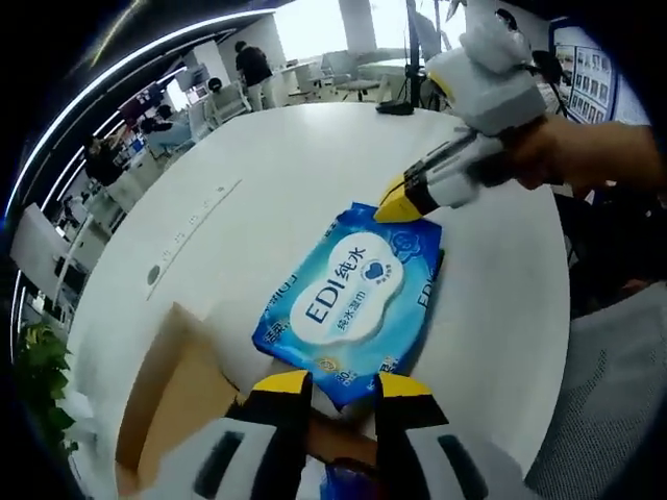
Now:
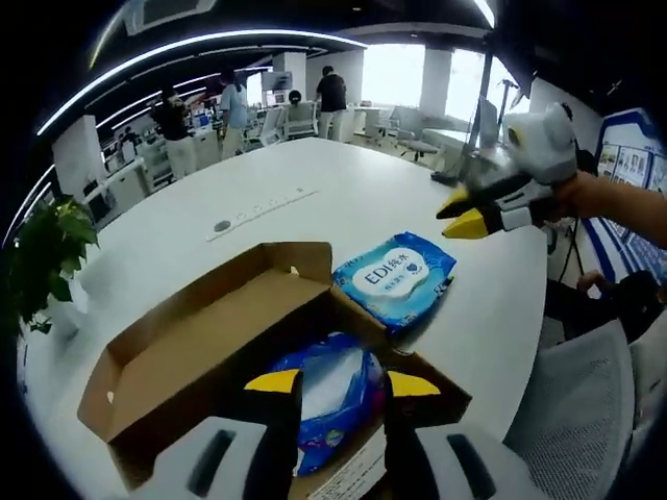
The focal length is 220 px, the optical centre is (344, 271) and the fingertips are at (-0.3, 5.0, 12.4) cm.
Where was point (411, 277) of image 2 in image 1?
[376, 291]
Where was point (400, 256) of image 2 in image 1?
[352, 254]
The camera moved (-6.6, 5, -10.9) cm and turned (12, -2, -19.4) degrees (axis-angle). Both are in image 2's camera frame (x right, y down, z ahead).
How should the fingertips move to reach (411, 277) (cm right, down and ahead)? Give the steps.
In image 1: (376, 291)
Lens distortion: small
Without the rotation = (376, 291) rotated by (-12, 2, 19.4) degrees = (369, 350)
Disparity in y = 350 − 277 = 73 px
Pixels from centre = 350 − 271 = 79 px
Depth = (focal length × move down − pixels from centre × move ahead) / disparity = (220 × 5 − 79 × (-10.9)) / 73 = (1100 − (-861.1)) / 73 = 1961.1 / 73 = 26.9 cm
Right of the camera ≈ 8.4 cm
Down from the camera ≈ 0.8 cm
Offset = (right, down, depth) − fingertips = (8.4, 0.8, 26.9) − (-0.3, 5.0, 12.4) = (8.7, -4.2, 14.5) cm
Between the fingers? no
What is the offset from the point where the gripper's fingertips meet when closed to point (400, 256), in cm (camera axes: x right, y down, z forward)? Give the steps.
In image 1: (352, 254)
Lens distortion: small
Without the rotation = (352, 254) rotated by (-12, 2, 19.4) degrees = (357, 304)
Disparity in y = 304 − 256 = 48 px
Pixels from centre = 304 − 271 = 33 px
Depth = (focal length × move down − pixels from centre × move ahead) / disparity = (220 × 5 − 33 × (-10.9)) / 48 = (1100 − (-359.7)) / 48 = 1459.7 / 48 = 30.4 cm
Right of the camera ≈ 8.0 cm
Down from the camera ≈ -2.1 cm
Offset = (right, down, depth) − fingertips = (8.0, -2.1, 30.4) − (-0.3, 5.0, 12.4) = (8.3, -7.1, 18.0) cm
Between the fingers? no
